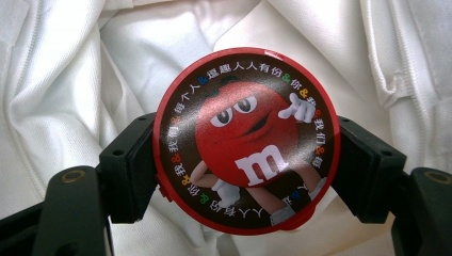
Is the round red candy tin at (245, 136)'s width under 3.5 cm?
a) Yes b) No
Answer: b
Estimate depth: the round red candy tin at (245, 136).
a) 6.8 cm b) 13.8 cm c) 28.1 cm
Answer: a
